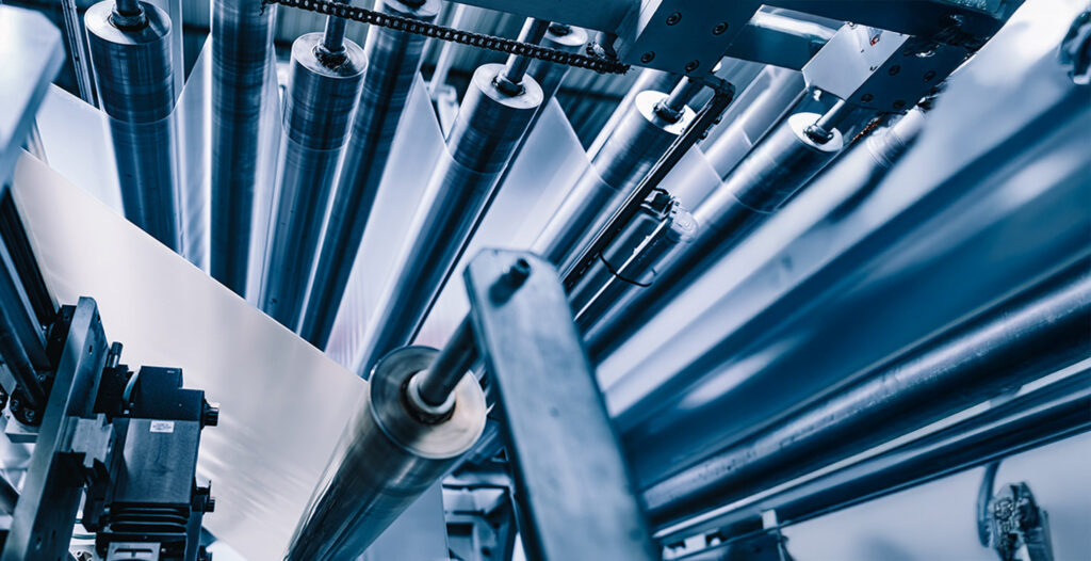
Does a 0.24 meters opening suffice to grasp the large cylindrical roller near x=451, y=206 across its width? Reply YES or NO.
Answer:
YES
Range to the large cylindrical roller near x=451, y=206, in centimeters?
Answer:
About 194 centimeters
